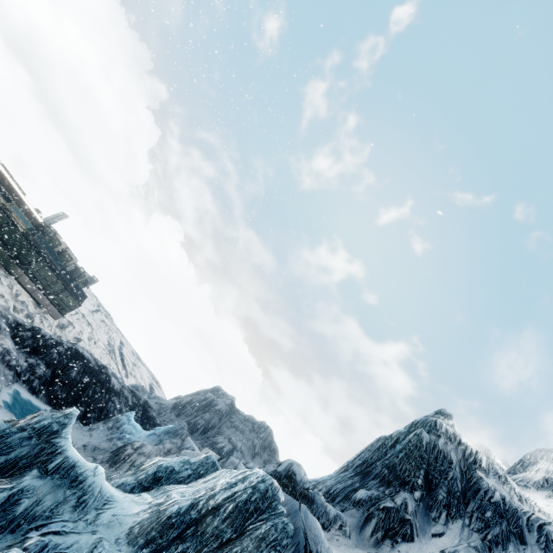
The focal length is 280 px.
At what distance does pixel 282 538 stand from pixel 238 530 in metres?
0.69

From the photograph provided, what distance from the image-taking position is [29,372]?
1502 centimetres

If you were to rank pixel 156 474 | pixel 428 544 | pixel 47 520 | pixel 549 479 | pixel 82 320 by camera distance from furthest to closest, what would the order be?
pixel 82 320 → pixel 549 479 → pixel 428 544 → pixel 156 474 → pixel 47 520

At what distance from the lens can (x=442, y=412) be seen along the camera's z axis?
22234mm

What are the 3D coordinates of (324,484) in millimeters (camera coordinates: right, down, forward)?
(3181, 13786, 18344)

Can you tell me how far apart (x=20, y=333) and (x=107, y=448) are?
9.26 m

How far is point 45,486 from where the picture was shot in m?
3.95

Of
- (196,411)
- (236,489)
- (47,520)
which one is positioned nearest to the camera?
(47,520)

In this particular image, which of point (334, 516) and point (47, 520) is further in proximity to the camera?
point (334, 516)

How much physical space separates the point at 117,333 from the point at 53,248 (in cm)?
3259

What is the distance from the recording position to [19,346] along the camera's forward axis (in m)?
15.6

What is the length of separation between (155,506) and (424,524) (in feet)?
55.5

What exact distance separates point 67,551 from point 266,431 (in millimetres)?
37609

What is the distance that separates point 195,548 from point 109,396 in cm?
2138

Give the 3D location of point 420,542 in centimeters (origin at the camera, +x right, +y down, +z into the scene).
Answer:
(709, 1309, 1362)

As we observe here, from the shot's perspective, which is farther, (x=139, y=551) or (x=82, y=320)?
(x=82, y=320)

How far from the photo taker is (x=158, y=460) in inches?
268

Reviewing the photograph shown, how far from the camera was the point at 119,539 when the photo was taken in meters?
3.86

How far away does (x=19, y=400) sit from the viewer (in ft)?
44.1

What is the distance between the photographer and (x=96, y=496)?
167 inches

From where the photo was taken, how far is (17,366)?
13.8 meters

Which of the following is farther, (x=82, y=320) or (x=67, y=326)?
(x=82, y=320)

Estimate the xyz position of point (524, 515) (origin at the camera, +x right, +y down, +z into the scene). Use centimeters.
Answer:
(1516, 1458, 1688)
